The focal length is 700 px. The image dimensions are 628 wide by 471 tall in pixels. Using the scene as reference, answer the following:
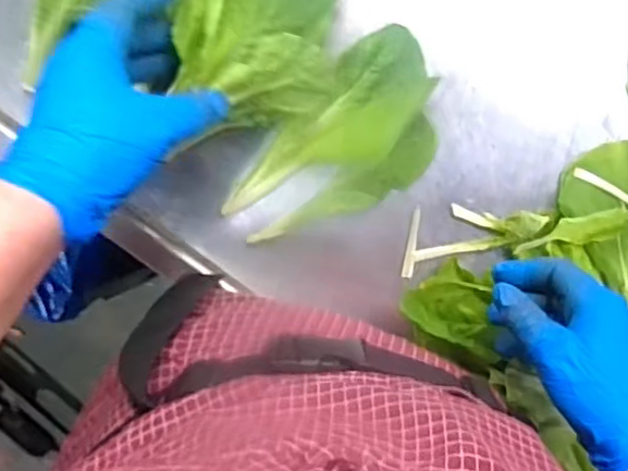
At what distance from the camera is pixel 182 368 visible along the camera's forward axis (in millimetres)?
429

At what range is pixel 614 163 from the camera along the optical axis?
0.47 m

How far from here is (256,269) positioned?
53.1cm

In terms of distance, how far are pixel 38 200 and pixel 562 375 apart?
0.29m

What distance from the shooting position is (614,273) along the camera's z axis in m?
0.47

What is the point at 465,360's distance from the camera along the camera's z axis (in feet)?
1.63

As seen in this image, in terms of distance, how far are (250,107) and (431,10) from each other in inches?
5.99

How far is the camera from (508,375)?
0.49m

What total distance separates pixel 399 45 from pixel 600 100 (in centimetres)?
15.1

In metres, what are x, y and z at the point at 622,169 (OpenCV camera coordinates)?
(0.222, -0.048, 0.472)

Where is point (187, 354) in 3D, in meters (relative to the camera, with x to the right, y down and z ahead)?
(-0.070, 0.071, 0.435)

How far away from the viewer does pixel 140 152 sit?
1.301ft

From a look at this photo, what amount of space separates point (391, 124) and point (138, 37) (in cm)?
16.6

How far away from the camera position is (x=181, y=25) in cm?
46.8

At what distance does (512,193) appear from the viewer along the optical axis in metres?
0.50

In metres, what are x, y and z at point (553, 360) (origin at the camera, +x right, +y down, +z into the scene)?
(0.140, 0.073, 0.385)
